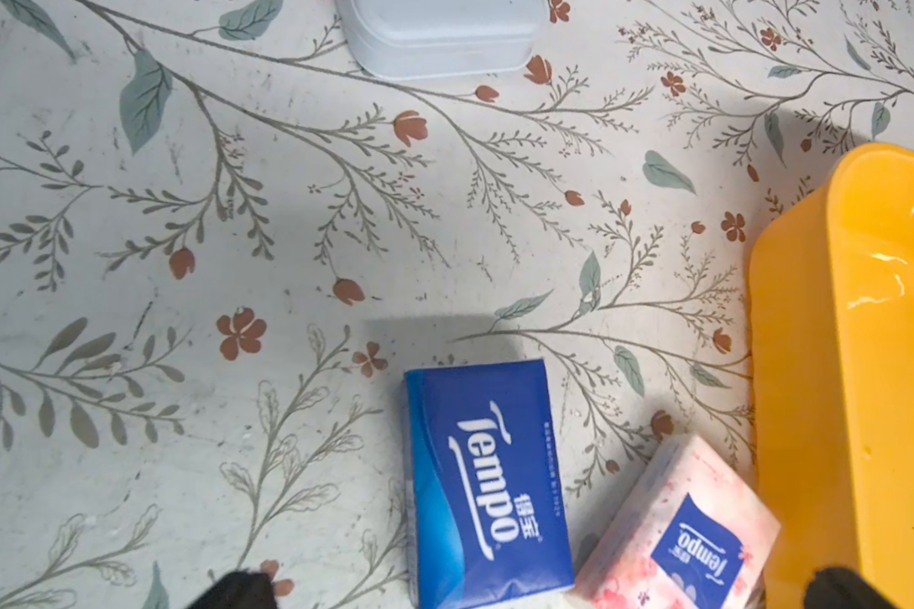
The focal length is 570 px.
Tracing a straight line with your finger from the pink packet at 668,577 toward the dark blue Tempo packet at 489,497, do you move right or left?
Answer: left
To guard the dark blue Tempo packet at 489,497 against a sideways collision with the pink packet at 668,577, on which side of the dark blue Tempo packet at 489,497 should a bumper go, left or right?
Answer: right
